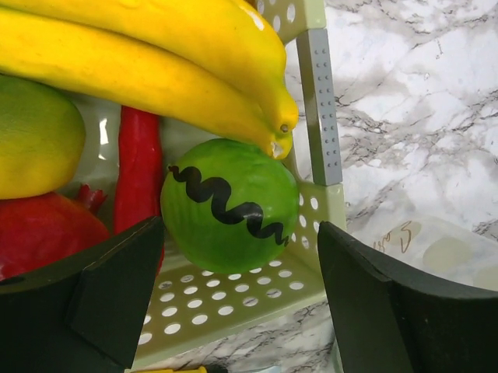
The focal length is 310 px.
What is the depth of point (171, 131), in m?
0.21
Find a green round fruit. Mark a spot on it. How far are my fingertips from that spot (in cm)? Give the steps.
Where the fingertips would meet: at (238, 228), depth ≈ 14.9 cm
Green round fruit: at (229, 203), depth ≈ 14.7 cm
Ahead = object depth - fingertip depth = 14.7 - 14.9 = -0.2 cm
Right of the fingertips ≈ -0.4 cm
Down from the fingertips ≈ -1.2 cm
Distance = sqrt(ahead^2 + right^2 + down^2) = sqrt((-0.2)^2 + (-0.4)^2 + (-1.2)^2) = 1.3 cm
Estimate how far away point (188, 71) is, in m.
0.15
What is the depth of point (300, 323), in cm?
27.6
